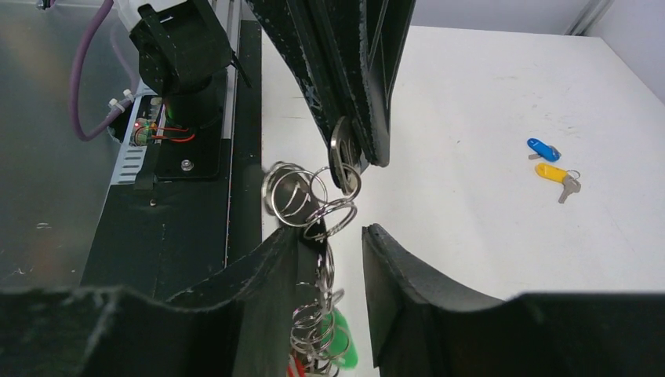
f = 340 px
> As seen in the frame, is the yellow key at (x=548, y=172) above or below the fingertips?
The yellow key at (x=548, y=172) appears above the fingertips in the frame.
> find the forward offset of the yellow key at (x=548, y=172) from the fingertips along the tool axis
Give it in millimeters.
I'd say 236 millimeters.
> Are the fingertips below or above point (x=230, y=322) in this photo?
In the photo, the fingertips are above point (x=230, y=322).
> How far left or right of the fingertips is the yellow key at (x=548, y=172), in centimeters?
Should be 30.0 centimeters to the right.
